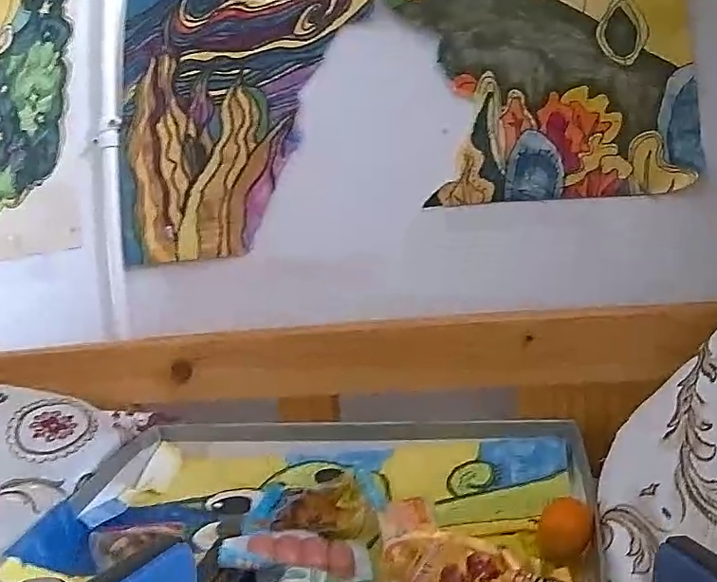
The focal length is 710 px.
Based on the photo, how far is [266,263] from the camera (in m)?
0.627

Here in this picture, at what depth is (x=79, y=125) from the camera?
65.9 cm

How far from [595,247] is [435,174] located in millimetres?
146

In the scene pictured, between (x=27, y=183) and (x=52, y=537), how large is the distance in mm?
401

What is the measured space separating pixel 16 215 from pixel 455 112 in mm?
456

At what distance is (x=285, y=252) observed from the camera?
2.041ft

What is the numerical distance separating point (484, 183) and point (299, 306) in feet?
0.629

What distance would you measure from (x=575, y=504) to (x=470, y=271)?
0.262 meters

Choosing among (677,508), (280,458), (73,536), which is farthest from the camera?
(280,458)

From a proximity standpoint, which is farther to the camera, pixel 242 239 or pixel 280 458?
pixel 242 239

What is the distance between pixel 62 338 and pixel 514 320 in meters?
0.451

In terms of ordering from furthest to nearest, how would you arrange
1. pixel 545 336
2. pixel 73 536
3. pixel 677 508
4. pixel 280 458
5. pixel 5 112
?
1. pixel 5 112
2. pixel 280 458
3. pixel 545 336
4. pixel 73 536
5. pixel 677 508

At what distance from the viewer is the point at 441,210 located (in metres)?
0.590

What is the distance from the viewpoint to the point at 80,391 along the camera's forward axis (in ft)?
1.965

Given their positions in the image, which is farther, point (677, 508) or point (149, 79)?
point (149, 79)

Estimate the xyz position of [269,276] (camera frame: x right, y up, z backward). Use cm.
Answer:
(-7.9, 1.4, -62.7)

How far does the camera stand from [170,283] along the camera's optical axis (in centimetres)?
64.7

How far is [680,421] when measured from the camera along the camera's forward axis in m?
0.380

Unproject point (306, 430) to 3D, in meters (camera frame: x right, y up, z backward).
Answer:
(-0.042, -0.110, -0.554)

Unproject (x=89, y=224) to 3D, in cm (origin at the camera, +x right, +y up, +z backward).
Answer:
(-26.5, 7.0, -66.3)

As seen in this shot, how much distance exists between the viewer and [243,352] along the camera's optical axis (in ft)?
1.853

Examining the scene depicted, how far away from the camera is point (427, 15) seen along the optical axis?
57.9 centimetres
